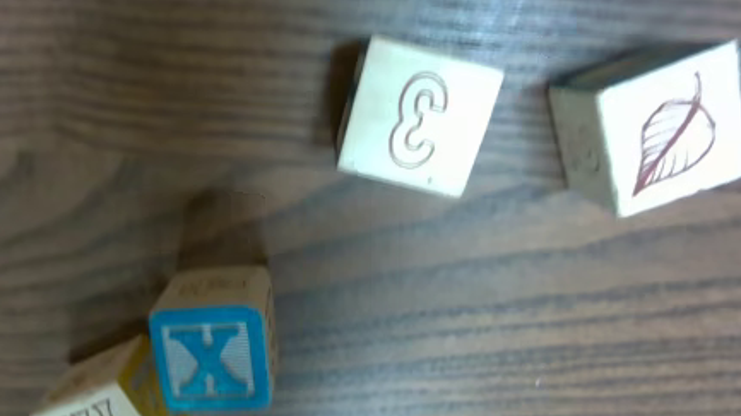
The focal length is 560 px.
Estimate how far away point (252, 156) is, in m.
0.16
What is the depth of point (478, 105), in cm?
12.1
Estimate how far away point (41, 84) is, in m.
0.15
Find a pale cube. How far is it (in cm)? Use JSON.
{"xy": [213, 327], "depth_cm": 14.3}
